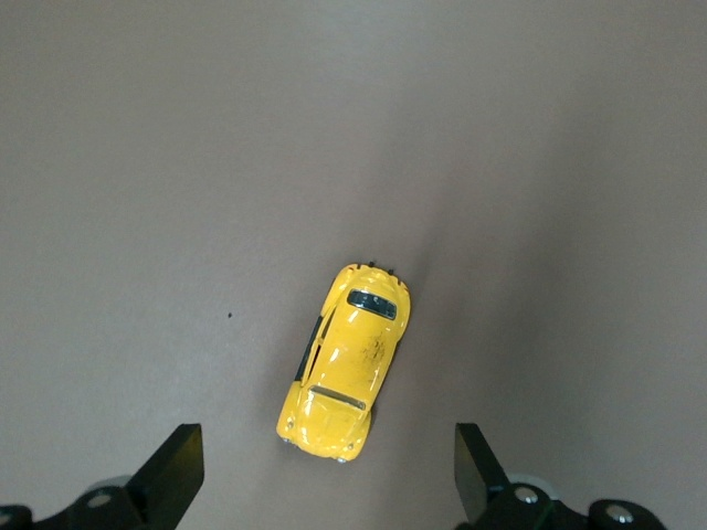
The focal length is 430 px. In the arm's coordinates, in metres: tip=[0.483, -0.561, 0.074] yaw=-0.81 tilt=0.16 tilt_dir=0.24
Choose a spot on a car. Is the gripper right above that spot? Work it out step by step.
Car: at (345, 358)
Where the gripper would land: (328, 396)
Offset right in the image: about 0.009 m
Offset up in the image: about 0.019 m
Image right, in the arm's axes = (cos(yaw), sin(yaw)) = (cos(-0.81), sin(-0.81)) = (0.689, -0.724)
Image up, in the arm's axes = (-sin(yaw), cos(yaw)) = (0.724, 0.689)
Move = offset right * image right + offset up * image up = 0.009 * (0.689, -0.724) + 0.019 * (0.724, 0.689) = (0.020, 0.007) m
Target = tip + move = (0.483, -0.561) + (0.020, 0.007) = (0.503, -0.554) m
Length of the move = sqrt(0.020^2 + 0.007^2) = 0.021 m
Lined up (within 0.02 m)? 0.021 >= 0.02, so no
